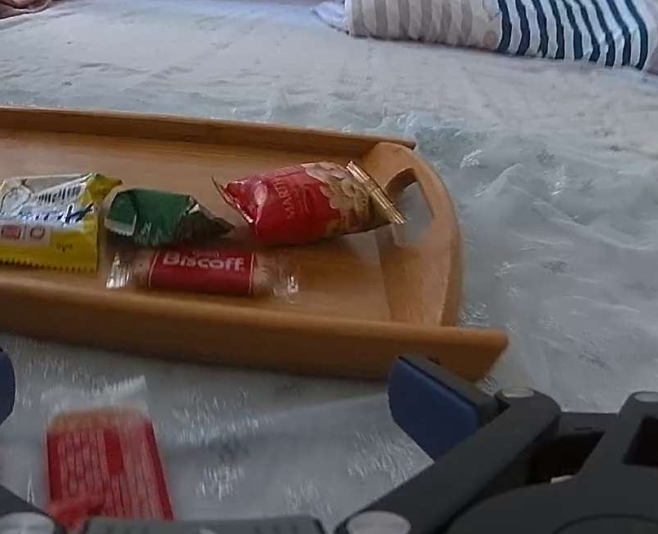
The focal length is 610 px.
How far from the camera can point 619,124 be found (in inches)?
30.05

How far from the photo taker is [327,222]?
312 millimetres

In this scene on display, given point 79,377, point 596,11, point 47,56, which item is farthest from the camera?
point 596,11

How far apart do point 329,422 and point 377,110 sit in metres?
0.419

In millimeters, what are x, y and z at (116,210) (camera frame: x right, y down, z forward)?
(-104, -27, 285)

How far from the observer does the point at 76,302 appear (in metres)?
0.223

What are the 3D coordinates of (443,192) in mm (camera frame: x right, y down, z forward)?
(63, -39, 327)

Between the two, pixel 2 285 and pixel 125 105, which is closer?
pixel 2 285

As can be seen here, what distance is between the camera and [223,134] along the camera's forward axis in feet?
1.446

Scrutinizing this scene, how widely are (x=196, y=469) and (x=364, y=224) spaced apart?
0.171m

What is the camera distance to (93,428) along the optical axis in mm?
185

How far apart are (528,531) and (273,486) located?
0.450 ft

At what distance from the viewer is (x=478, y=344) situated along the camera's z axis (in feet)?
0.783

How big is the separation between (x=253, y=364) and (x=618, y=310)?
20.3 centimetres

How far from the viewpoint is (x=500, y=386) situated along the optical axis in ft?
0.802

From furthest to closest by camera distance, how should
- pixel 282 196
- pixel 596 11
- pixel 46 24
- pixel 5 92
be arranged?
pixel 596 11, pixel 46 24, pixel 5 92, pixel 282 196

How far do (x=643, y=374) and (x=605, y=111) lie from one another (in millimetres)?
673

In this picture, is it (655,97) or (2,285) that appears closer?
(2,285)

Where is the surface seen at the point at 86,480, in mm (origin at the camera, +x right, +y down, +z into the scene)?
(-72, 68, 169)

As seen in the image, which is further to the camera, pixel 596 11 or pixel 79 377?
pixel 596 11

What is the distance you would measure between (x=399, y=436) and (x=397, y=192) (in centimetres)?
20.5

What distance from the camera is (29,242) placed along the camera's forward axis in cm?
26.7

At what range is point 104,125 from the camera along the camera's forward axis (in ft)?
1.415
